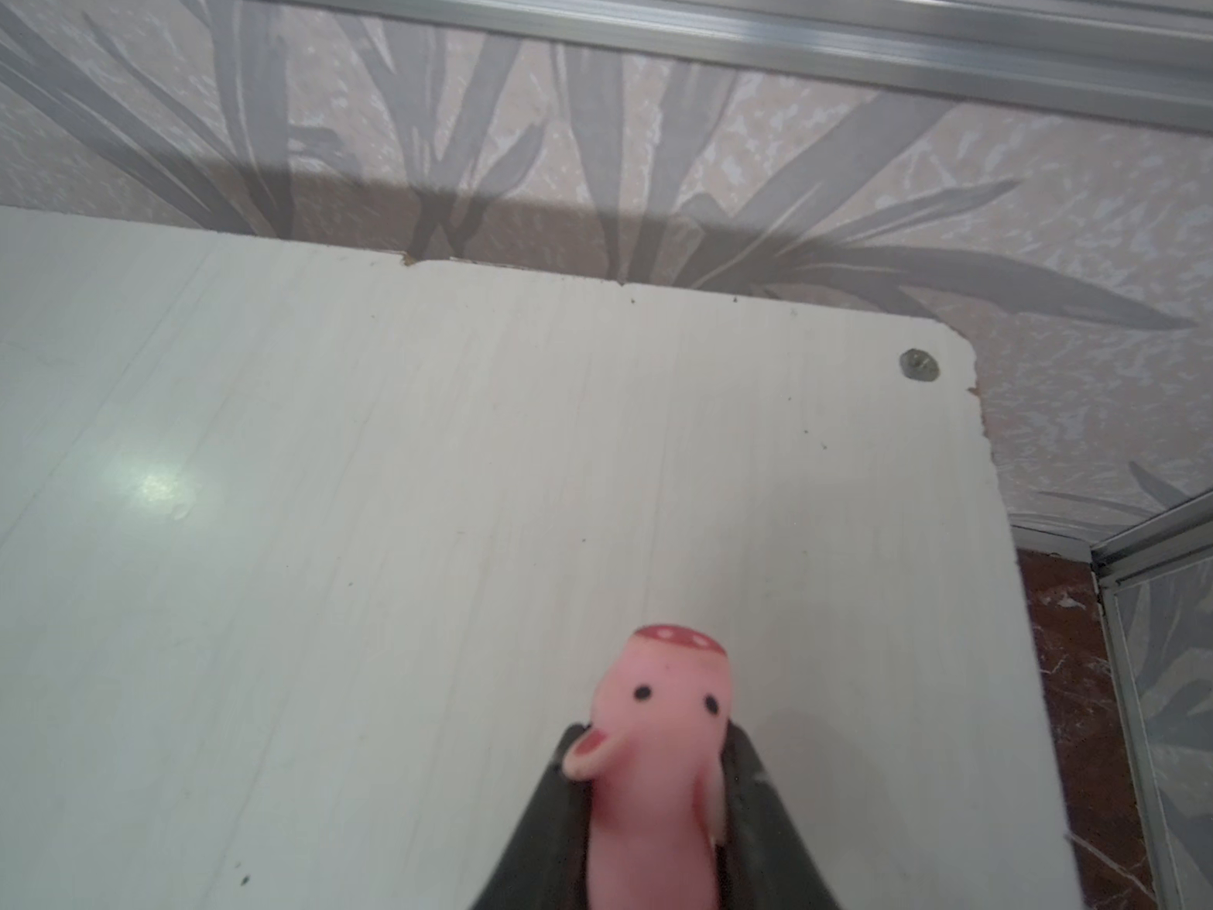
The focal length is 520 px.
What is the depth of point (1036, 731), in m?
0.12
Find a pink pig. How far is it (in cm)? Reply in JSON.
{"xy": [648, 750], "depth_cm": 8.2}
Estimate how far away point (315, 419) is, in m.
0.16
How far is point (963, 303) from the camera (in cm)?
34.4
